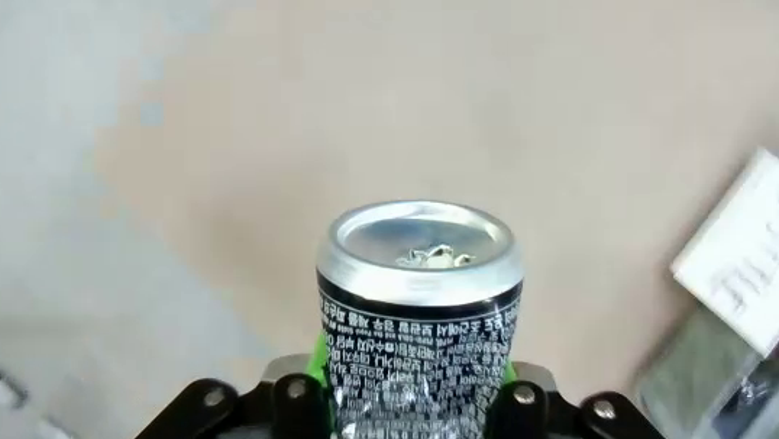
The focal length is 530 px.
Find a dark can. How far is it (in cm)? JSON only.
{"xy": [416, 333], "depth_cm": 10.1}
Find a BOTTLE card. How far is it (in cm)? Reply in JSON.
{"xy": [756, 268], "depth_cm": 29.3}
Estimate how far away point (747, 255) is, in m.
0.300
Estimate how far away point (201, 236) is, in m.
0.273
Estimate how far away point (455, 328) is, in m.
0.102
